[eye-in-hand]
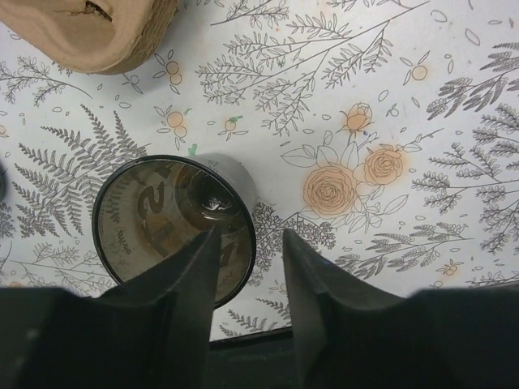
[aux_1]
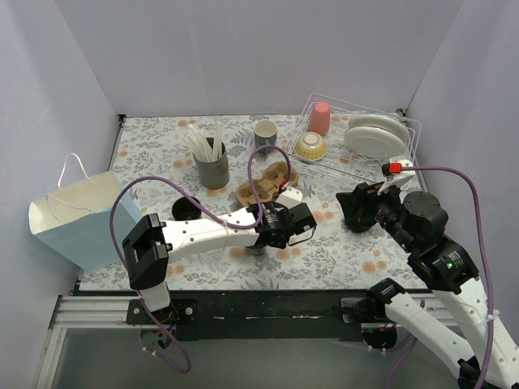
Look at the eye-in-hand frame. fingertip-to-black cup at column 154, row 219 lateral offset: 7 cm to the left
